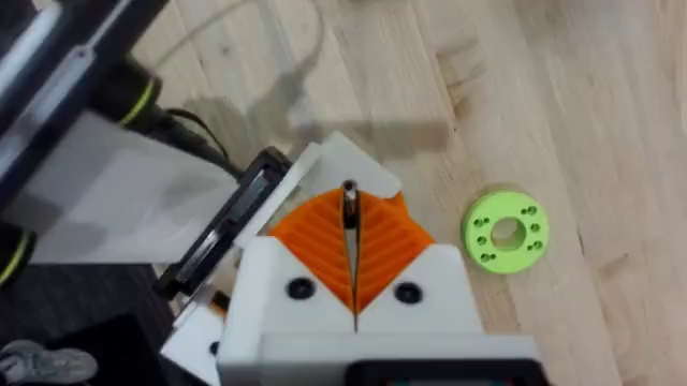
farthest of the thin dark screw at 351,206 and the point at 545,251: The point at 545,251.
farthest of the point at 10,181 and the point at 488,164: The point at 488,164.
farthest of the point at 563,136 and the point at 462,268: The point at 563,136.
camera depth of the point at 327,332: 11.0 cm.
